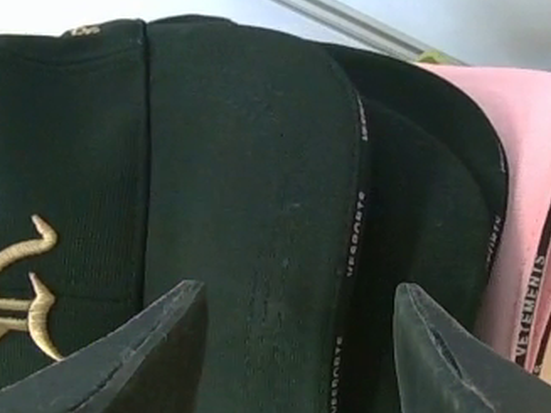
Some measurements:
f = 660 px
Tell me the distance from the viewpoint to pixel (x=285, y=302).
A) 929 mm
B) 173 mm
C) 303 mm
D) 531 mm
B

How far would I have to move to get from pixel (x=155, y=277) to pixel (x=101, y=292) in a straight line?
17 mm

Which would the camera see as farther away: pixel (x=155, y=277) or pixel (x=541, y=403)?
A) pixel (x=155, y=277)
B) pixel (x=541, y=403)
A

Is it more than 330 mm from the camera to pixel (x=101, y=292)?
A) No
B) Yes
A

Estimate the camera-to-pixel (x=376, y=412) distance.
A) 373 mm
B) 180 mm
B

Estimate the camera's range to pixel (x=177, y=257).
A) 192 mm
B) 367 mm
A

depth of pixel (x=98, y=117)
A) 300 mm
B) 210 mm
B

